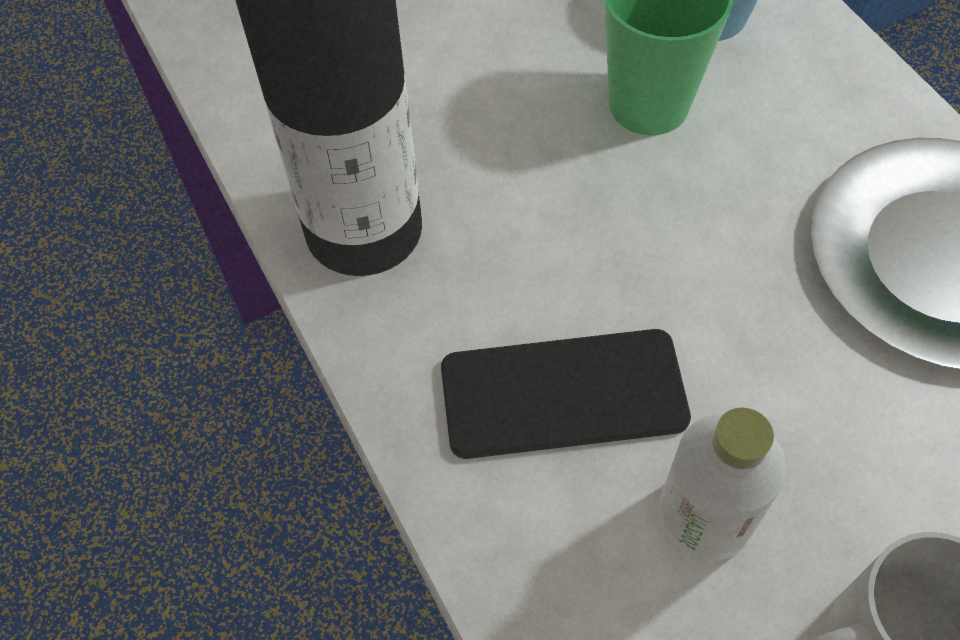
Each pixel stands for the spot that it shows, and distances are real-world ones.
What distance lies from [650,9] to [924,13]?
4.445 ft

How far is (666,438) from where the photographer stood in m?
0.686

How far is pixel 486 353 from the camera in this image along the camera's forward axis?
0.712 m

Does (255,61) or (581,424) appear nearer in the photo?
(255,61)

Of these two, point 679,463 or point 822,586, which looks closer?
point 679,463

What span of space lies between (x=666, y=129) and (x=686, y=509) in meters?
0.337

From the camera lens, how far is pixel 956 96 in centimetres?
181.2

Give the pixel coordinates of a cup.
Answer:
(659, 64)

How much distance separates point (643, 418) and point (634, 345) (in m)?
0.055

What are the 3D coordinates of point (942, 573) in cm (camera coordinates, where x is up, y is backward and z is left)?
(-14.6, -60.0, -26.7)

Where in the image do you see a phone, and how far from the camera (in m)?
(563,393), 0.695 m

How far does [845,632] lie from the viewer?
0.550 m

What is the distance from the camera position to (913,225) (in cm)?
76.2

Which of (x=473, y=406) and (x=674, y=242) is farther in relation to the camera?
(x=674, y=242)

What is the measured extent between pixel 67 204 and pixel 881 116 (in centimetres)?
136.0

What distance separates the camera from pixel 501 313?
737mm

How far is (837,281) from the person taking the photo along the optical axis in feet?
2.390

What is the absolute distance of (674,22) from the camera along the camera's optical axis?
79.8cm

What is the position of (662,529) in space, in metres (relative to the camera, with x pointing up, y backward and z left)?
(-0.131, -0.653, -0.114)
